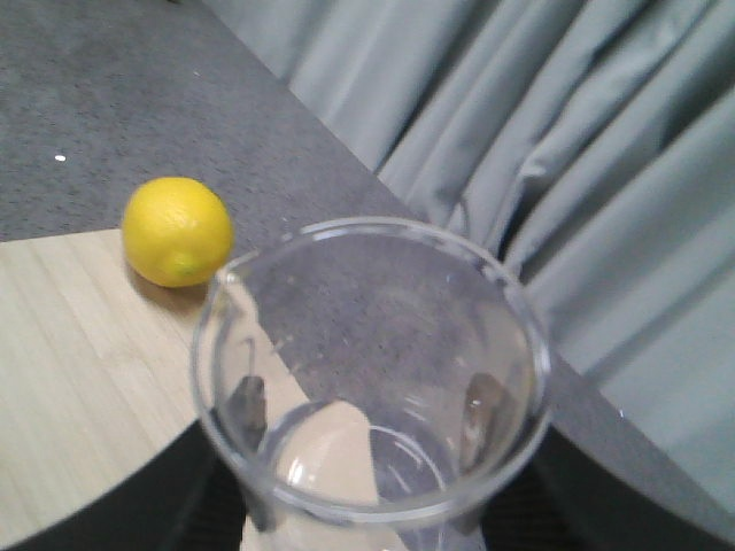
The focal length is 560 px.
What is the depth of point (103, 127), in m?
0.490
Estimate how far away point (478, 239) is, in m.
0.613
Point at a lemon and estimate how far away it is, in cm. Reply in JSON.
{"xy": [177, 224], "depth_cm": 32.7}
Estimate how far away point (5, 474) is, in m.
0.250
